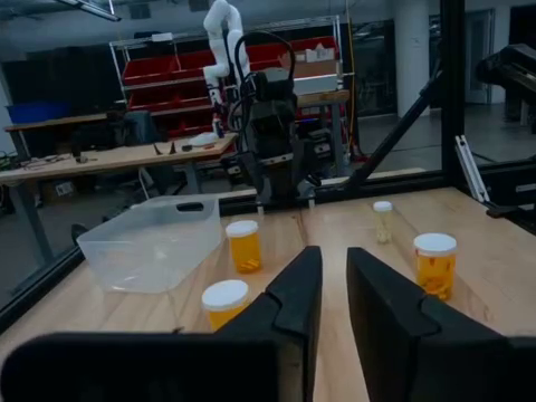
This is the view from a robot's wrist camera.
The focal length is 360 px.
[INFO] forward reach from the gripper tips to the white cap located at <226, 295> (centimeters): 19.9
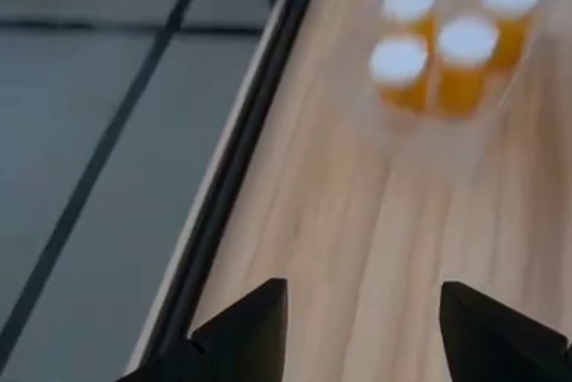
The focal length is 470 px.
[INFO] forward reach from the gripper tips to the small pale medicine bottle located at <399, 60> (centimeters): 29.5
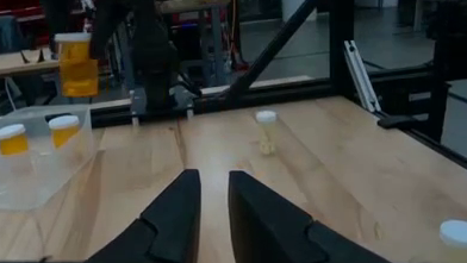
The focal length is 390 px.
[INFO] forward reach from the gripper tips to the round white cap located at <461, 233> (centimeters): 12.8
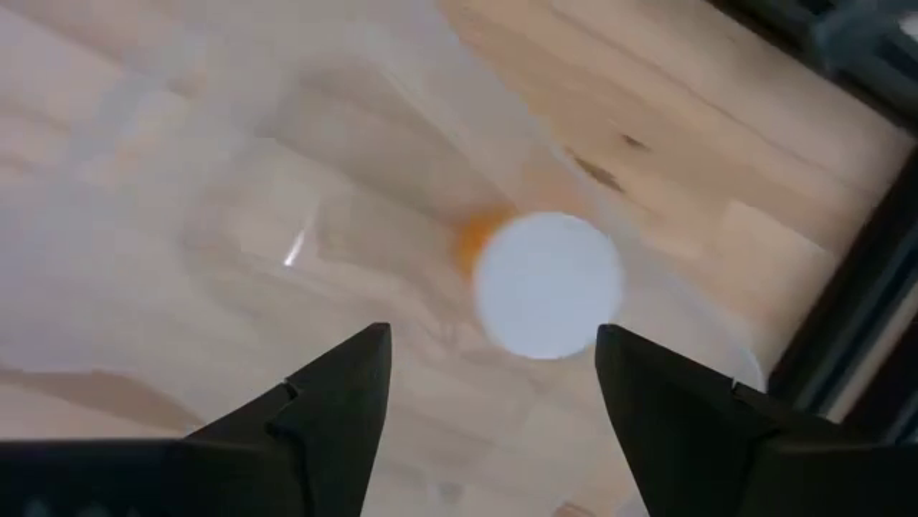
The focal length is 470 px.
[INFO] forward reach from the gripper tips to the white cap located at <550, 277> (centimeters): 3.3
